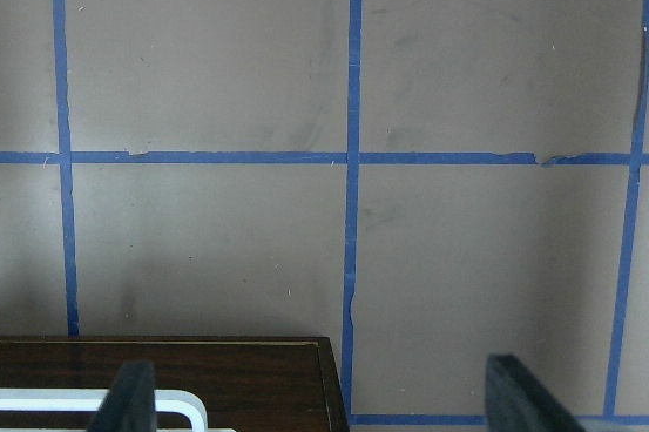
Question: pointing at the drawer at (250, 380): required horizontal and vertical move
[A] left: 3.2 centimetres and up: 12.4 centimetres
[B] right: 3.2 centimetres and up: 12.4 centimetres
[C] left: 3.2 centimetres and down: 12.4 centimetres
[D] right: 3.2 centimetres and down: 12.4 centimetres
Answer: C

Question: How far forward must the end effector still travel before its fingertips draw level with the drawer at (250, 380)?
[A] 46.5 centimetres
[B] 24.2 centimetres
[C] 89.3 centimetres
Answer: B

